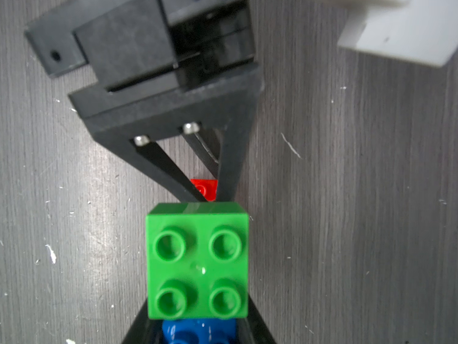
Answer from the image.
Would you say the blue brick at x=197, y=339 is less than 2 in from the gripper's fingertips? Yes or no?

yes

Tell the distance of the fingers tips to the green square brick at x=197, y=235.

About 45 mm from the green square brick at x=197, y=235.

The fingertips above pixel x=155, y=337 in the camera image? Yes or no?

Yes.

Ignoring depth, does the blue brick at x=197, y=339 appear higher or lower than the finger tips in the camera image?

The blue brick at x=197, y=339 is lower in the camera image.

